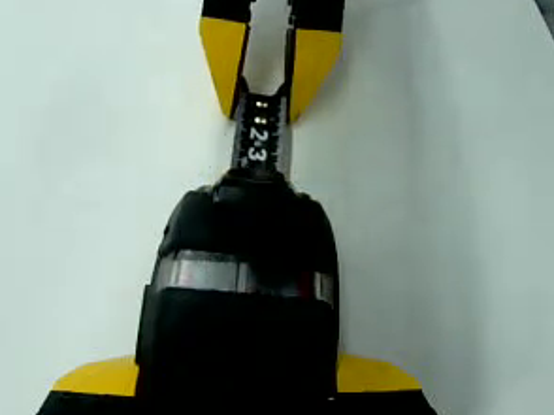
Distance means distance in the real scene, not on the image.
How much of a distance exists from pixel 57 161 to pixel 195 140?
0.237 feet

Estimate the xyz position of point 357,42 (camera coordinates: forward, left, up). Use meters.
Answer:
(0.227, -0.051, 0.100)

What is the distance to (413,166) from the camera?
0.652ft

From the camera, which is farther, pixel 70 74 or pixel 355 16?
pixel 355 16

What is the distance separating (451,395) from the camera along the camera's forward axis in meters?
0.159

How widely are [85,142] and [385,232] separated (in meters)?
0.155

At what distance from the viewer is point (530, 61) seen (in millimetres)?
245

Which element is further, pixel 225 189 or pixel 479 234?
pixel 479 234

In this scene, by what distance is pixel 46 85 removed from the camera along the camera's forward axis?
0.636ft

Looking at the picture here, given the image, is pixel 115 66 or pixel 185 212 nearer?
pixel 185 212

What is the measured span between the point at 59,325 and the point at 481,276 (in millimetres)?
201

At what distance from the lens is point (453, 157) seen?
0.204m

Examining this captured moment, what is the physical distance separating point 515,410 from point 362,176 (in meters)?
0.149

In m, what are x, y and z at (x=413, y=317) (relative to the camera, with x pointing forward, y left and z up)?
(0.171, -0.063, -0.051)

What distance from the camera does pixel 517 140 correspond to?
0.215 m

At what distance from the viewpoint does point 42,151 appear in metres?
0.180

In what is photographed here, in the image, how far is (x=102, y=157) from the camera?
18.2 cm

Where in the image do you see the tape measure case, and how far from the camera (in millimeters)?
(234, 300), 79 millimeters
